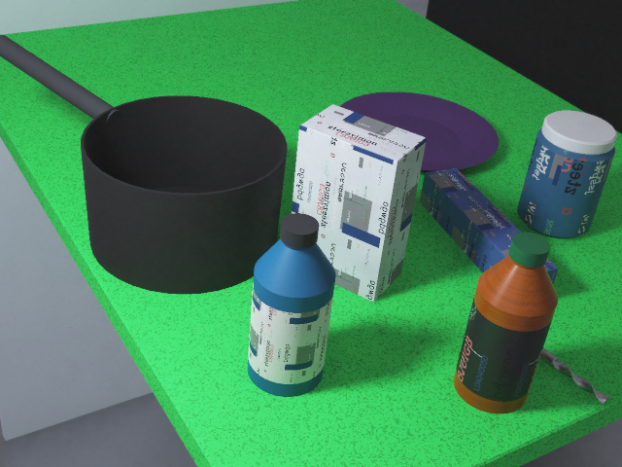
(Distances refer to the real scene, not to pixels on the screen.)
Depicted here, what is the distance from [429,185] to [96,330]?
94.4 cm

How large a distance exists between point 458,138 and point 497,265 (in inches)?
18.65

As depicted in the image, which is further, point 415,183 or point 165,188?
point 165,188

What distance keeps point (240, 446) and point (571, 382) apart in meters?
0.309

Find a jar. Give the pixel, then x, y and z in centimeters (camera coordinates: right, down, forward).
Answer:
(567, 174), at (27.4, -6.3, 92.7)

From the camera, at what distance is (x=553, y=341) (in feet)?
2.716

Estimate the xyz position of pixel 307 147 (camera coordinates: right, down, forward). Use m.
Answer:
(-0.003, -0.080, 0.810)

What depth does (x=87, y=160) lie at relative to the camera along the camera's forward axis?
803 mm

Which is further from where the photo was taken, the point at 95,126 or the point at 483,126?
the point at 483,126

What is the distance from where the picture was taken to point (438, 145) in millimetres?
1129

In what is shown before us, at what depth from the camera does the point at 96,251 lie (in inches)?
33.78

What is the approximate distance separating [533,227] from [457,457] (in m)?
0.364

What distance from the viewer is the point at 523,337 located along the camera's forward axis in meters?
0.693

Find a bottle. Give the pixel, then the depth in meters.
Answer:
(291, 310), 0.682 meters

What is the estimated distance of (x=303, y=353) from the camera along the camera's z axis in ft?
2.332

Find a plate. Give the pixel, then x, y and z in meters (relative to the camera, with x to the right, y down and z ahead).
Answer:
[435, 122], at (0.171, -0.152, 1.184)

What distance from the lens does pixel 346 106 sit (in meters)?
1.170

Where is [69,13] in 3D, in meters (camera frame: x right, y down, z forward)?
(-0.373, -0.340, 1.338)

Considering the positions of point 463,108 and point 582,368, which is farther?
point 463,108

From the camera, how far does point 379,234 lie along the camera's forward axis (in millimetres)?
810
